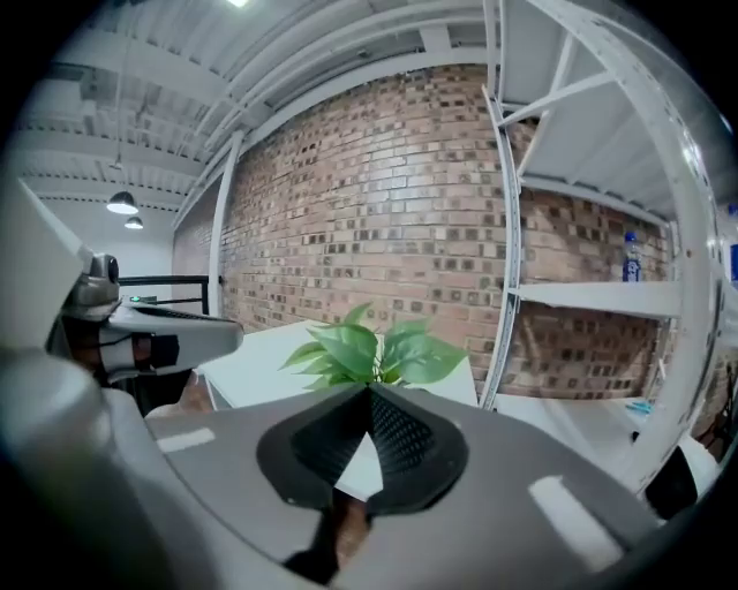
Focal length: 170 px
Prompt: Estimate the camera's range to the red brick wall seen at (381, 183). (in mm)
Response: 728

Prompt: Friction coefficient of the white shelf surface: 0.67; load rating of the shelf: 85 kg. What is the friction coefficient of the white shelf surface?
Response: 0.67

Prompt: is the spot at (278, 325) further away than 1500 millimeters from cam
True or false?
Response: false

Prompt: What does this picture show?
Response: It is a fisheye view from a gripper in an industrial-style room, with a green leafy plant ahead, a brick wall behind it and white metal shelving on the right.

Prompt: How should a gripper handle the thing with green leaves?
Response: It should hold it gently and low down, near the base, so the leaves aren't crushed or torn.

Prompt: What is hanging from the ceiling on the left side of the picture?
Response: Pendant lamps with dark shades are hanging there.

